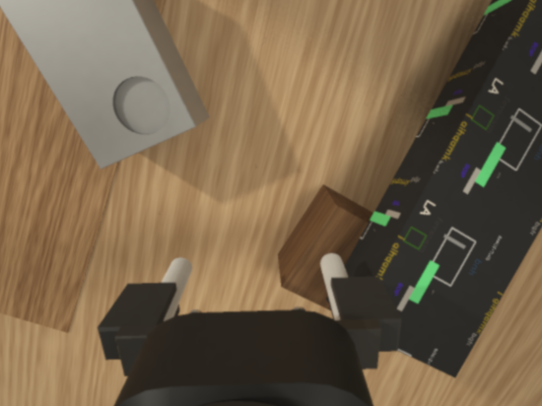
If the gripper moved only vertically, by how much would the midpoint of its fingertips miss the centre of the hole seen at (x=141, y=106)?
95 millimeters
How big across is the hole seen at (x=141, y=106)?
29 millimeters
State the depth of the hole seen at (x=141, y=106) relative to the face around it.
3 millimeters
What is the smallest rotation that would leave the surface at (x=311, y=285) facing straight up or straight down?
0 deg
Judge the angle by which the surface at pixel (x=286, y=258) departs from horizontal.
90 deg
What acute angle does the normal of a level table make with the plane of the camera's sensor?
71 deg
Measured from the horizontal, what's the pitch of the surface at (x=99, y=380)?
0 deg
